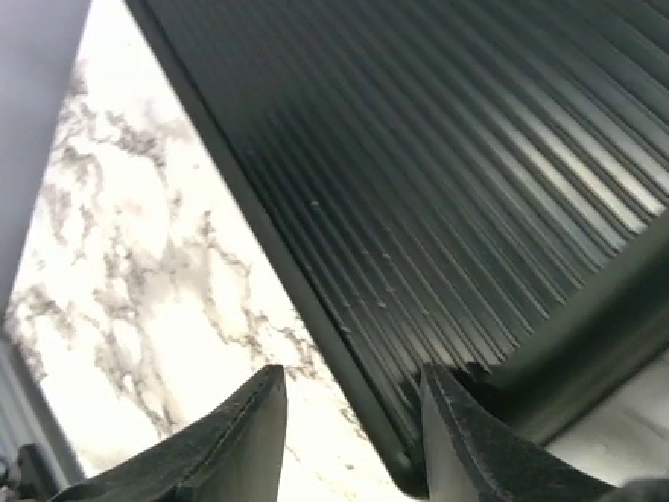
The distance of the surface at (396, 387) from the surface at (280, 187) is about 8.0 centimetres.
The depth of the surface at (113, 142) is 44.4 centimetres.
The Euclidean distance from the surface at (490, 317) to the surface at (113, 142) measures 37.2 centimetres.
Between the surface at (660, 75) and the surface at (396, 387), the nearer to the camera turns out to be the surface at (660, 75).
